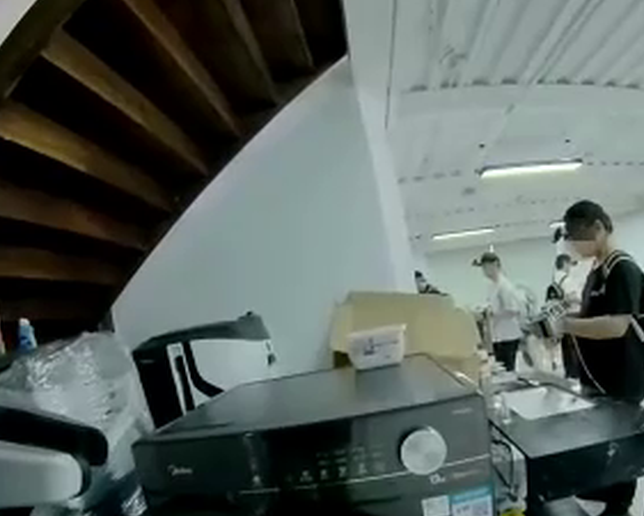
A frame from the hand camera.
[request] What is the depth value of pixel (53, 468)?
[reply] 12 cm
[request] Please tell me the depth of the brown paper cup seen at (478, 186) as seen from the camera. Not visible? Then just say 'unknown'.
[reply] unknown
[request] Distance between pixel (425, 152) and pixel (466, 83) please
[reply] 110 cm
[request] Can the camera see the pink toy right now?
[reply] no
